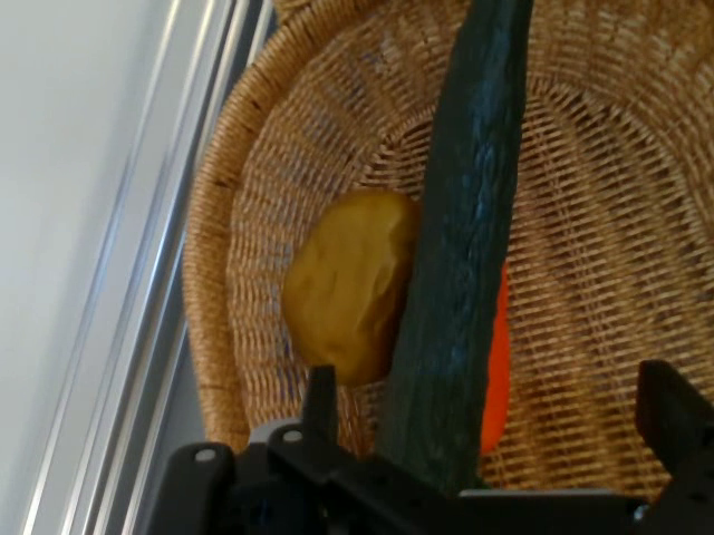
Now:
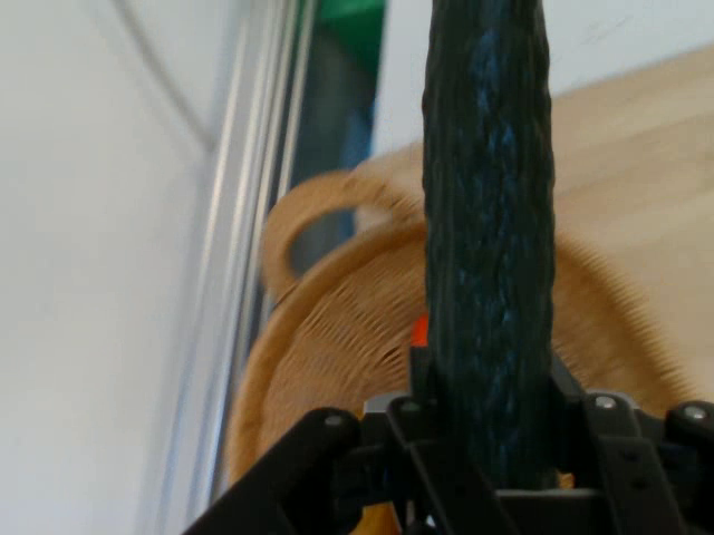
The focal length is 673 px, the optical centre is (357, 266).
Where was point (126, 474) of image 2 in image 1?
[47, 246]
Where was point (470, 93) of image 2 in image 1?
moved
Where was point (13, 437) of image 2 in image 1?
out of view
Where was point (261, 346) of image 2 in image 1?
[245, 84]
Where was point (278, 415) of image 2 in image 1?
[254, 185]
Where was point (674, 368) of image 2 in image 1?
out of view
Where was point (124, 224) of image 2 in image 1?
out of view
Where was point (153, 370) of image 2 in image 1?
[92, 127]
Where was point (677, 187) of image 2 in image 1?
out of view
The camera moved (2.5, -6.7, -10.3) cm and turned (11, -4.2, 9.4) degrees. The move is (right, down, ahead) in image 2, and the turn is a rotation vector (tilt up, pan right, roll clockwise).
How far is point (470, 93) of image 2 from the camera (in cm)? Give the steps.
Same point in image 1: it moved, so can't triangulate
Depth ≈ 14.7 cm
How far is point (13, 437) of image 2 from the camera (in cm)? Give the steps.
Same point in image 1: out of view, so can't triangulate
Depth ≈ 49.1 cm
